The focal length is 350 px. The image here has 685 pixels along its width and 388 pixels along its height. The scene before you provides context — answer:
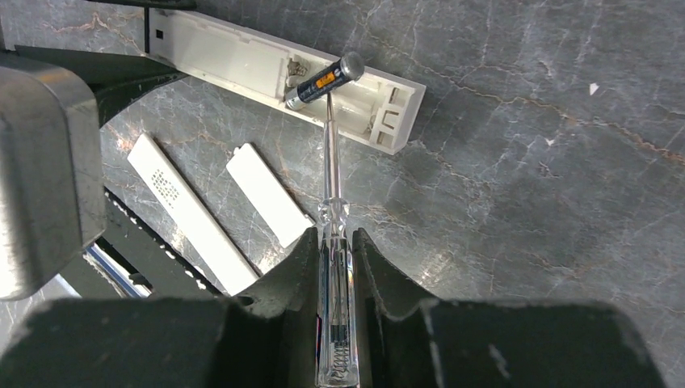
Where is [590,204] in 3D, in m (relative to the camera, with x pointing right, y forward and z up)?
(0.103, 0.142, -0.004)

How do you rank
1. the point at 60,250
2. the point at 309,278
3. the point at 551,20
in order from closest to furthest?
the point at 60,250
the point at 309,278
the point at 551,20

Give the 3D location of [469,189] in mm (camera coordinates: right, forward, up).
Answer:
(59, 161, 3)

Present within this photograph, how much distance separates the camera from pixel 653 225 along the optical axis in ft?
0.445

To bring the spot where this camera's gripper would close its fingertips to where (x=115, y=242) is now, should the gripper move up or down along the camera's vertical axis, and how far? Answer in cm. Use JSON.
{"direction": "down", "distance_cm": 2.2}

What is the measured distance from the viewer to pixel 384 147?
148mm

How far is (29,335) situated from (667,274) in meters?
0.191

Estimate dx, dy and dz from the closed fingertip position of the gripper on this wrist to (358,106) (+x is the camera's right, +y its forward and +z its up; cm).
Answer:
(0.9, 0.4, 5.6)

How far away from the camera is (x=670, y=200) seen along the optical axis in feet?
0.432

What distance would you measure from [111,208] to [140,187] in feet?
0.145

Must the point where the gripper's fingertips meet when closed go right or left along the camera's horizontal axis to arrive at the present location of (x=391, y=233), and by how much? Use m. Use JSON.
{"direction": "right", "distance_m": 0.028}

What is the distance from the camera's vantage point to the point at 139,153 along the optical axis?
238 mm

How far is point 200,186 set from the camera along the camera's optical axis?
0.748 feet

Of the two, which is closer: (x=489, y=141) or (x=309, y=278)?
(x=309, y=278)

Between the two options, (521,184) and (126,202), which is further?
(126,202)

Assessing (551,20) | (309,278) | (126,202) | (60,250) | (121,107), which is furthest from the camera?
(126,202)

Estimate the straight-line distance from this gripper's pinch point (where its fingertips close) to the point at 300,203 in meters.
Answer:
0.056

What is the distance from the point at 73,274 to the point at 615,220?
0.392 meters

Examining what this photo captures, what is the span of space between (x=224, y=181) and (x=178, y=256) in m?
0.077

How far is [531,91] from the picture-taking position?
14.2cm

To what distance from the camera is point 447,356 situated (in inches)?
1.22

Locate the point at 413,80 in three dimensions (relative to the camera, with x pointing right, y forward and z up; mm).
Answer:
(33, 159, 52)

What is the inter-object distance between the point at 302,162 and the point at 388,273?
0.365 ft

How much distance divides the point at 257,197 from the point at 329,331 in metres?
0.112

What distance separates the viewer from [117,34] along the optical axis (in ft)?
0.745

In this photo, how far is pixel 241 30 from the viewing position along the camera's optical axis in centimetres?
16.3

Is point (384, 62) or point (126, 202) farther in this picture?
point (126, 202)
